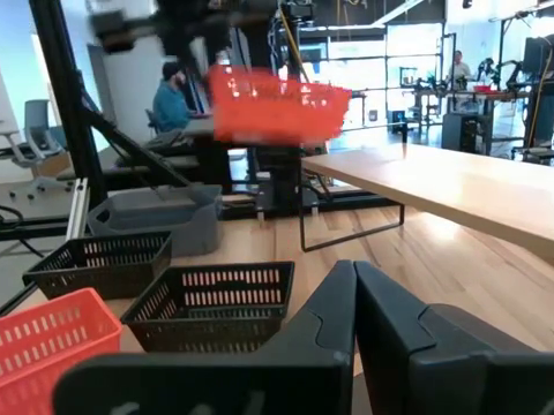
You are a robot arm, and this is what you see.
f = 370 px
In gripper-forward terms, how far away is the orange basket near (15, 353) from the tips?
187 millimetres
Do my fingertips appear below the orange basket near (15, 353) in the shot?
no
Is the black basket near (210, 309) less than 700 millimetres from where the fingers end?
yes
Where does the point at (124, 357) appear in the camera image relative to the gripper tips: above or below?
below
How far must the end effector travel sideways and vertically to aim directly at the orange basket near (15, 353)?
left: 305 millimetres; down: 198 millimetres
